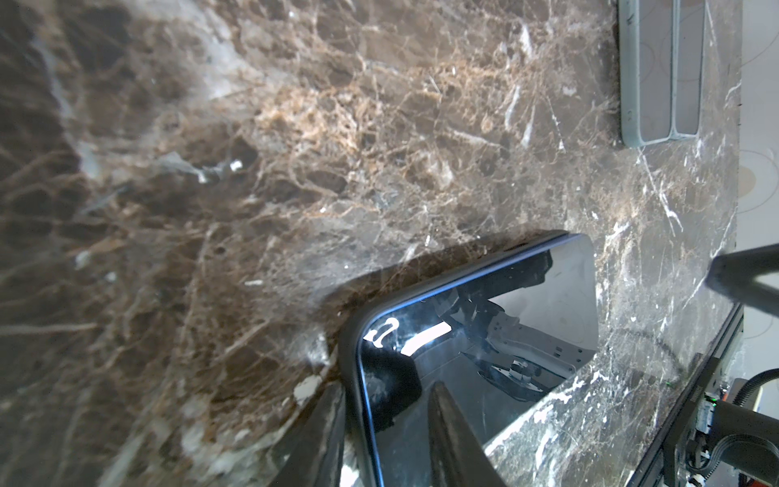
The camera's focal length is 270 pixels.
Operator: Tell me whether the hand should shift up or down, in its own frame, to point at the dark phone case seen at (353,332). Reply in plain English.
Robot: To aim directly at the dark phone case seen at (353,332), the end effector must shift, in its own frame, up.
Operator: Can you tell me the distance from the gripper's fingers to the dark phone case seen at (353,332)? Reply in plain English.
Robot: The gap from the gripper tips to the dark phone case is around 2.5 centimetres.
